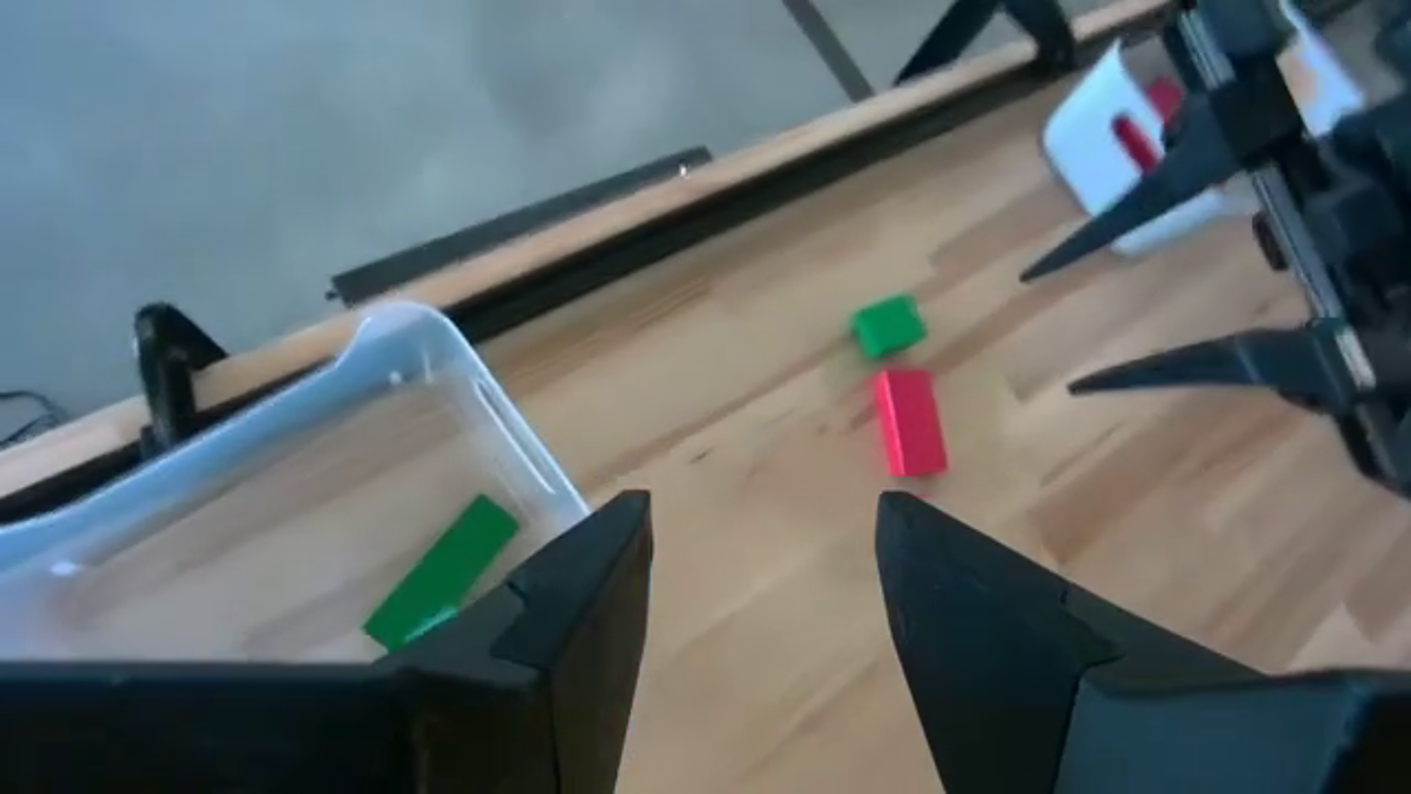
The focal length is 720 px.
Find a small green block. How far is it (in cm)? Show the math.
Location: (887, 327)
Edges: (856, 340), (919, 313)
Size in pixels = √((919 - 856)² + (340 - 313)²) = 69 px
Real size ≈ 4.2 cm
Depth = focal length · real size / size in pixels = 720 · 4.2 / 69 = 43.8 cm
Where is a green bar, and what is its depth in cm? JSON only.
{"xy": [442, 567], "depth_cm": 32.6}
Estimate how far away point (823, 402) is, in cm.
41.5
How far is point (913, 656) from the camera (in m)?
0.093
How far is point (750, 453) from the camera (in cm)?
39.4
